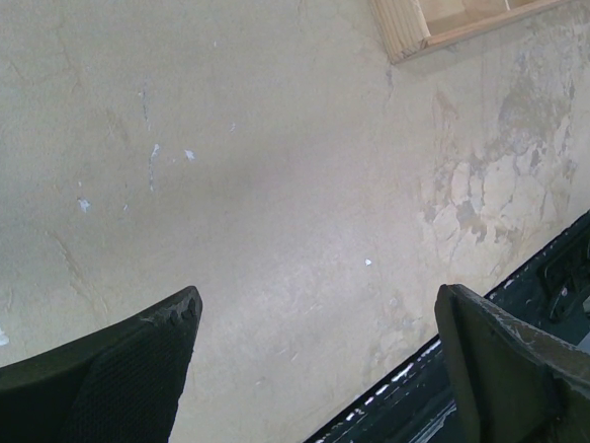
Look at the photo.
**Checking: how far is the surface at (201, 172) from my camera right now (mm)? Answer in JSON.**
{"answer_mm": 308}

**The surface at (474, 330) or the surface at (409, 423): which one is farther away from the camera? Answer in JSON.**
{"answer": "surface at (409, 423)"}

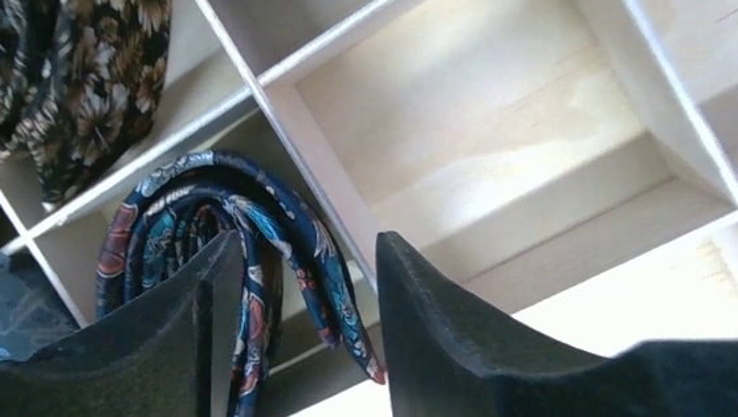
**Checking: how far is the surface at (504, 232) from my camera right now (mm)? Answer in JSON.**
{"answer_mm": 235}

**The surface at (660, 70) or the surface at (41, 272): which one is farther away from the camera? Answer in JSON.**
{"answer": "surface at (41, 272)"}

